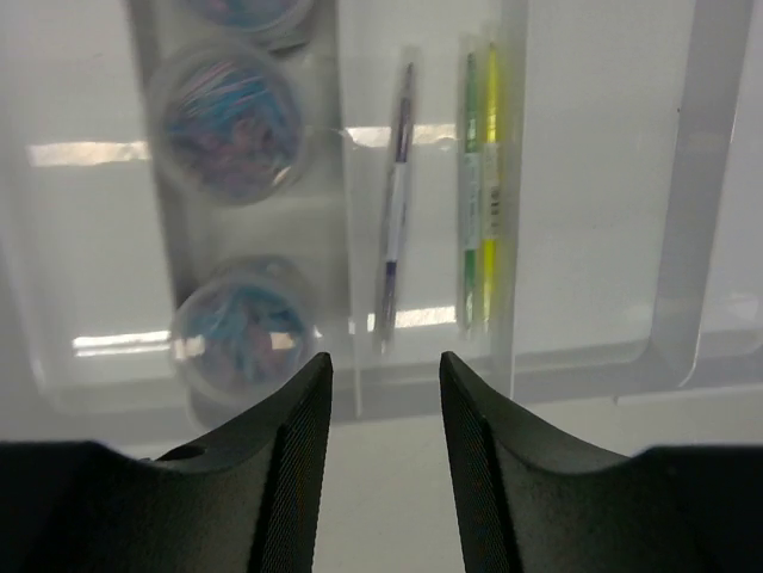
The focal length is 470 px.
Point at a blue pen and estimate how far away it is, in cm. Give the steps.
Location: (398, 193)
Edges: (382, 349), (412, 64)
Size in pixels = √((412 − 382)² + (349 − 64)²) = 287 px
True size ≈ 15.0 cm
Depth = focal length × true size / size in pixels = 470 × 15.0 / 287 = 24.6 cm
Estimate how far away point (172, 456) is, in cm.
7.4
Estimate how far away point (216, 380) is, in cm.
20.9
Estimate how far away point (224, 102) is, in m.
0.181
